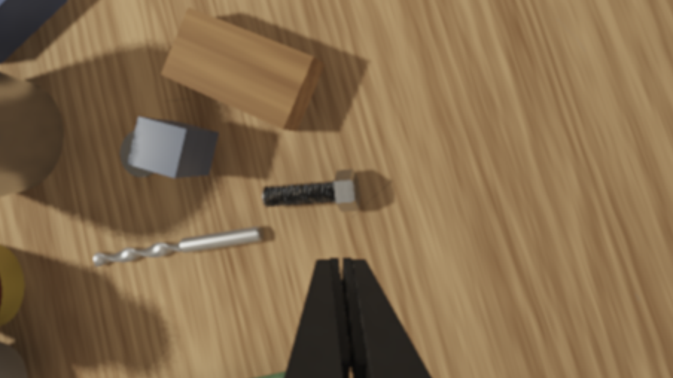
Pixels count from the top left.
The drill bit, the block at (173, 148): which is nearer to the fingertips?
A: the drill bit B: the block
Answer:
B
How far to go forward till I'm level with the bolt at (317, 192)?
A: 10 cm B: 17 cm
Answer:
A
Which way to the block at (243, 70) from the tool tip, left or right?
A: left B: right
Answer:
A
